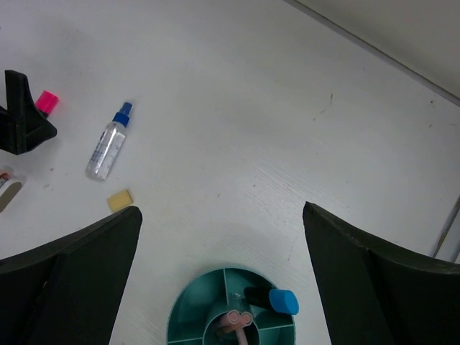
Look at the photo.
Input: How far away is the teal organiser at (188, 316) from the hand's fingertips? Use m. Roughly is fine.
Output: 0.30 m
